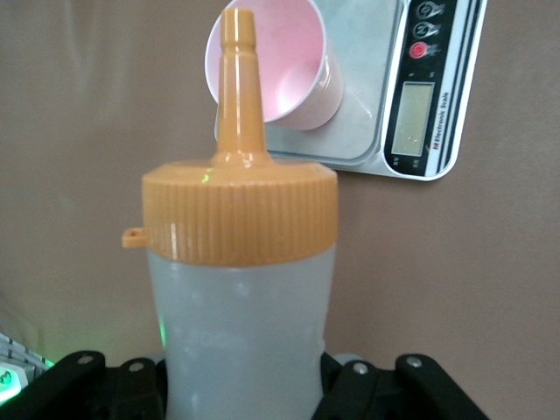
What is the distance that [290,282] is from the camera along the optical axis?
78 mm

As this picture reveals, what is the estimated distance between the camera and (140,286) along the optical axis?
0.395 m

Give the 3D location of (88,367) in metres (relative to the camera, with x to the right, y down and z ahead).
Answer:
(-0.057, 0.046, 0.098)

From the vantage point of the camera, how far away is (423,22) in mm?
247

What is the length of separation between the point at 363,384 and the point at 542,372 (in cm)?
22.2

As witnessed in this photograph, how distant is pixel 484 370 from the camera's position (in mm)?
255

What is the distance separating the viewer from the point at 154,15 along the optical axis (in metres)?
0.378

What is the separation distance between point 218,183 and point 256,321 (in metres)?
0.032

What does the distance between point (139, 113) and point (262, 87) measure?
0.645 ft

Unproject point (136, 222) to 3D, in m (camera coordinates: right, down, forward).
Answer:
(-0.171, 0.013, 0.395)

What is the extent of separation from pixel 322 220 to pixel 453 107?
12.5 cm

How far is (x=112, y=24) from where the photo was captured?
1.324ft

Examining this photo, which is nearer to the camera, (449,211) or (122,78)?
(449,211)

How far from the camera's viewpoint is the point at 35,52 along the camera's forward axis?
46.4 centimetres

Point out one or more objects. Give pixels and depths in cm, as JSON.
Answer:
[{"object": "sauce bottle", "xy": [240, 289], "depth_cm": 7.3}]

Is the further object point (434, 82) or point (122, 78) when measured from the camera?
point (122, 78)

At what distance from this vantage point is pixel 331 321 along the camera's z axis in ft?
0.993

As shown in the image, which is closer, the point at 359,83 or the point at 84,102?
the point at 359,83
